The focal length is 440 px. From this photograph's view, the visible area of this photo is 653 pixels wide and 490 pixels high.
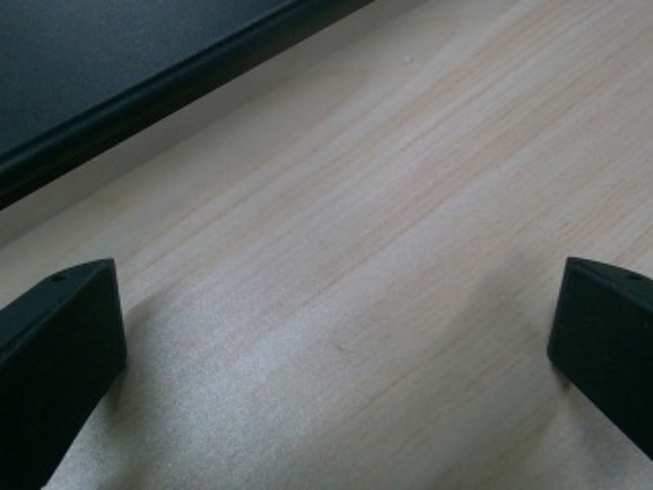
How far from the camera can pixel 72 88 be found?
138mm

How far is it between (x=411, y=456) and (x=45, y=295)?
0.084 metres

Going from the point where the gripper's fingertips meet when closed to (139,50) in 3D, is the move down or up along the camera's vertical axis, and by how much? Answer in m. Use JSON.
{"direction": "up", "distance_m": 0.075}

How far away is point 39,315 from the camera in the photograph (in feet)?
0.203

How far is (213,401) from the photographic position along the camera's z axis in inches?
4.16

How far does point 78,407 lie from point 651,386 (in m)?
0.093

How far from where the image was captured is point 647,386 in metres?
0.075

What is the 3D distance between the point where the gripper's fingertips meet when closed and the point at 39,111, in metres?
0.106

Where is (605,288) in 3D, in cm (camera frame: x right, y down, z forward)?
(4.9, 0.8, 8.2)

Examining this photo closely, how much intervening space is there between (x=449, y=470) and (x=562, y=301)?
0.046 m

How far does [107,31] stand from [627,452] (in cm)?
18.9

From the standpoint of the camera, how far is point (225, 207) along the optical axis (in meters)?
0.126

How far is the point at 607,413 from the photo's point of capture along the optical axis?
83 mm

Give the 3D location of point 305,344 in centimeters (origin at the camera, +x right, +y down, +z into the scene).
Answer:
(-0.6, 2.5, 11.1)

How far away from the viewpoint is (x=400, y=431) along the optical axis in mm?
105

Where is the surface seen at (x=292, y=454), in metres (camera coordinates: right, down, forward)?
(-0.008, 0.048, 0.102)

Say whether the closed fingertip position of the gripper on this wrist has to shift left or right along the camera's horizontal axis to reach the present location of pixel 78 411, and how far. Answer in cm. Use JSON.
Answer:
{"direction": "left", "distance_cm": 4.2}

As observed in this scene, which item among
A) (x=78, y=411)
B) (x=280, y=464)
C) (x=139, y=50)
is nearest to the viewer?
(x=78, y=411)

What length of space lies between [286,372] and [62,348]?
0.179ft

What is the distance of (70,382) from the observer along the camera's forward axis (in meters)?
0.068

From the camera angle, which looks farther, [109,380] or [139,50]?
[139,50]

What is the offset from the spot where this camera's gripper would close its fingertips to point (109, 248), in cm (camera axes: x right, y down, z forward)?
(-6.1, -0.7, 0.4)

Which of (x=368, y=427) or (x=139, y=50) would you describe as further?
(x=139, y=50)

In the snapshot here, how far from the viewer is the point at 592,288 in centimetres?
8.5

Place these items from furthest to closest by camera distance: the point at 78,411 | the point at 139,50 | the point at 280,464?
the point at 139,50
the point at 280,464
the point at 78,411

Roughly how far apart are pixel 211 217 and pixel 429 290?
6.3 cm

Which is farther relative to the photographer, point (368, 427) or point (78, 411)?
point (368, 427)
